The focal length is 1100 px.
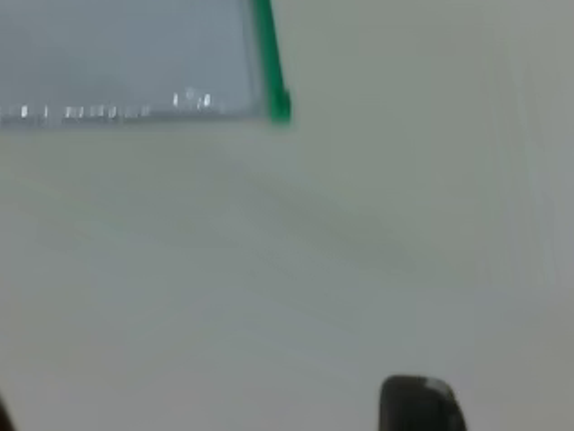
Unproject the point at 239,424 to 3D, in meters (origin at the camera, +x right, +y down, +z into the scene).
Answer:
(-0.021, 0.092, 0.491)

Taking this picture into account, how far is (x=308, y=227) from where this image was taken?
546 millimetres

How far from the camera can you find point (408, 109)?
0.59m

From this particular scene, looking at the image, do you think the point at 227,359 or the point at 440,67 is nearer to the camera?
the point at 227,359

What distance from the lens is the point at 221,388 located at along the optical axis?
0.50 metres

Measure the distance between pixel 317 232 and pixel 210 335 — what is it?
7.8cm

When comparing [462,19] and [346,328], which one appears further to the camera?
[462,19]

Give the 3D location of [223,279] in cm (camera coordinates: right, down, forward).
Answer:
(-3.0, 3.1, 52.5)

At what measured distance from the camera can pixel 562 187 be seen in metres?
0.58

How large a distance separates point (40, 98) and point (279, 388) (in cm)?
19.4

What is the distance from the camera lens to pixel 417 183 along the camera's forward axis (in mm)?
569

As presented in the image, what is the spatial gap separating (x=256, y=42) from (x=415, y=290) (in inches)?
6.51

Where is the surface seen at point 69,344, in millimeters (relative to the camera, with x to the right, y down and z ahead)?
(-98, 58, 497)

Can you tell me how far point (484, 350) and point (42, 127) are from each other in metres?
0.24

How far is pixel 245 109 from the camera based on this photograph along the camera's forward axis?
1.890 feet

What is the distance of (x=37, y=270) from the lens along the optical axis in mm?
513

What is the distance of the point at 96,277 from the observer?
1.691ft

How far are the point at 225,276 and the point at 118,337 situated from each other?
5.9cm

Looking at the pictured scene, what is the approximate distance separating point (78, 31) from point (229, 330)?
190 millimetres

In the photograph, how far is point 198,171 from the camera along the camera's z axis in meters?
0.55
